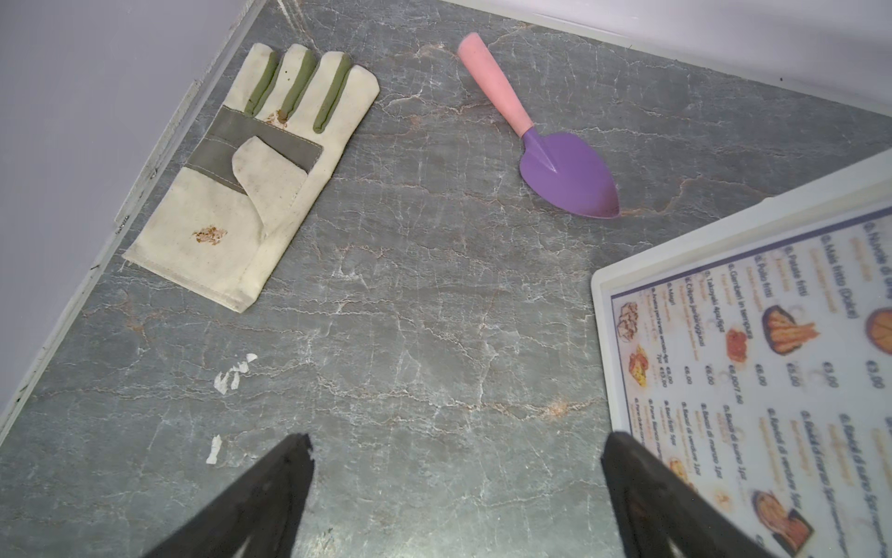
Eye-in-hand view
**Name the object, the white food menu or the pink handle, that is farther from the gripper's fingertips.**
the pink handle

**Would a person carrying the white food menu over to the work glove have to move it toward the right or the left side of the photo?**
left

**With respect to the white food menu, where is the work glove in depth from the camera: farther or closer?**
farther

